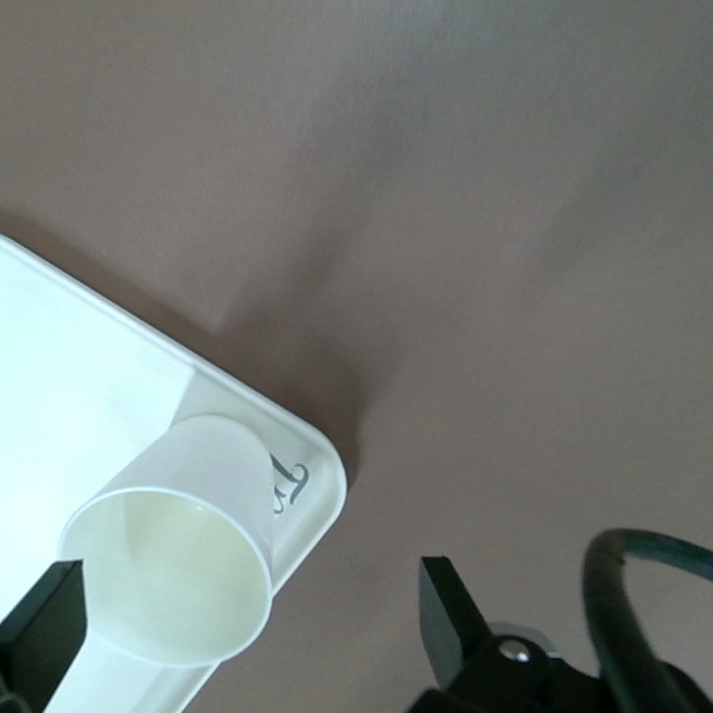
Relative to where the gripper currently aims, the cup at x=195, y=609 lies 1.0 inches left and 1.6 inches down.
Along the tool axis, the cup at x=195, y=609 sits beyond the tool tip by 1.9 inches.
